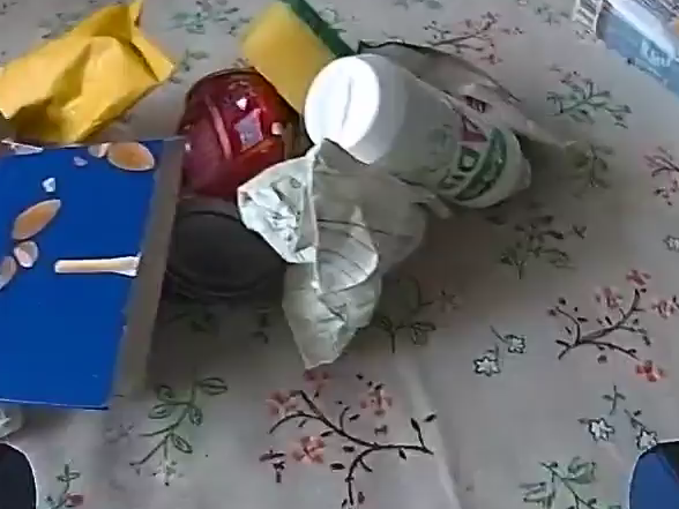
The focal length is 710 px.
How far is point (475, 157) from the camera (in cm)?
27.3
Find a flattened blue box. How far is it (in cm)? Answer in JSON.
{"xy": [38, 264], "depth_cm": 22.1}
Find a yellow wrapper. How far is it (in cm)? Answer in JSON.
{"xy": [79, 74], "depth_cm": 28.4}
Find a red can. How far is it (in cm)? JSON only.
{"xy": [237, 134], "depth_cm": 28.6}
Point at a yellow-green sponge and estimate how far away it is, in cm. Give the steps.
Pixel: (298, 34)
Edge pixels: (265, 78), (324, 19)
Apparent span = sqrt((324 - 265)^2 + (78 - 19)^2) = 83 px
Actual span ≈ 3.4 cm
Depth = focal length * actual span / apparent span = 710 * 3.4 / 83 = 29.1 cm
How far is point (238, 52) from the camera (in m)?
0.41
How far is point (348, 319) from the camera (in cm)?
24.9
